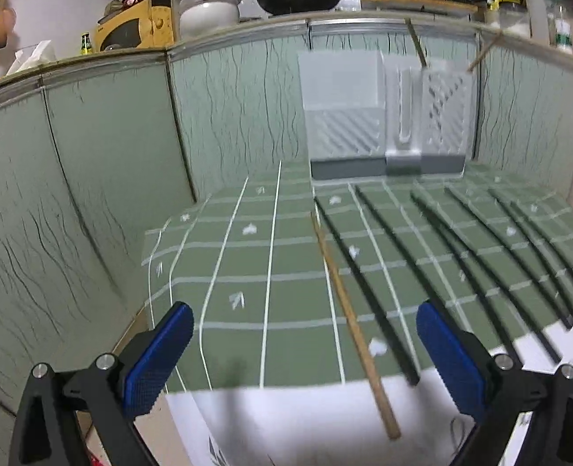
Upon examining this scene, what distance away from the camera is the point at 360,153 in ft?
1.10

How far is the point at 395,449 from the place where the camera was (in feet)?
0.32

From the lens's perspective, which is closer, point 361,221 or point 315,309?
point 315,309

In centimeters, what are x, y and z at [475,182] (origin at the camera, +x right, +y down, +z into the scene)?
(28.9, -7.7, 33.9)

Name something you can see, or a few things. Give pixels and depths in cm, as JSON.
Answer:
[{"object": "table", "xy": [233, 273], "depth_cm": 23.4}, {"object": "single wooden chopstick", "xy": [353, 327], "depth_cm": 17.4}, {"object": "white utensil holder", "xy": [386, 114], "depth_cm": 30.5}]

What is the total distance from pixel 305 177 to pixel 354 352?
0.28m

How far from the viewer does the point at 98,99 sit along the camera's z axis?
0.48 meters

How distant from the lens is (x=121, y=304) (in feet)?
2.02

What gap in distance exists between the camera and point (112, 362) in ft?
0.21

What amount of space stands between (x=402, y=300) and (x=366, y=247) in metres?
0.07

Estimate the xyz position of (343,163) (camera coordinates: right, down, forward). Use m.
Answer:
(0.074, -0.091, 0.343)

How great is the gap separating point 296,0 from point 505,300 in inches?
38.54

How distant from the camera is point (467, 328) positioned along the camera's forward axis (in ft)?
0.50

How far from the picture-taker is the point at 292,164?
17.72 inches

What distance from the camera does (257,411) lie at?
0.431 feet

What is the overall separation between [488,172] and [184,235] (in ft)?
1.58

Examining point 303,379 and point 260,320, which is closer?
point 303,379

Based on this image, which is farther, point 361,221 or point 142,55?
point 142,55
